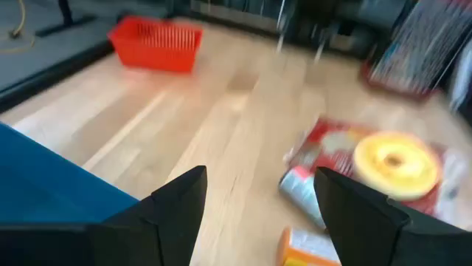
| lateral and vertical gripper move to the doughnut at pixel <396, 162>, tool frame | 6.5 inches to the right, 2.5 inches down. |
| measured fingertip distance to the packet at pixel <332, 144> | 9.7 inches. |
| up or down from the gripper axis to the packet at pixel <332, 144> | Down. |
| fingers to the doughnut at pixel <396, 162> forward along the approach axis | 5.6 inches. |
